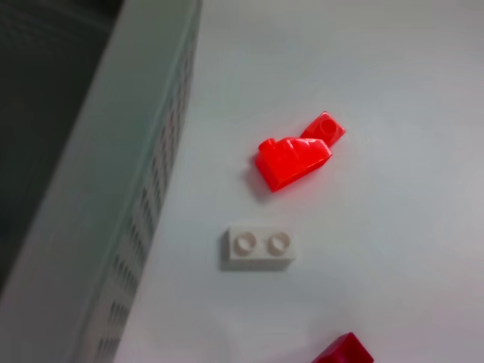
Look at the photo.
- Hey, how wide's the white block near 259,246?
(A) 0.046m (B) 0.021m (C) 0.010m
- B
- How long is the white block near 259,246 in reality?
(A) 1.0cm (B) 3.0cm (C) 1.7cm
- B
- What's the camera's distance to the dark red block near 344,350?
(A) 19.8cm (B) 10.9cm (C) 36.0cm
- A
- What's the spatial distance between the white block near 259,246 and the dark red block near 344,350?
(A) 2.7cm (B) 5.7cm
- B
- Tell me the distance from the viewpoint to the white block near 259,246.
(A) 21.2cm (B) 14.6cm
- A
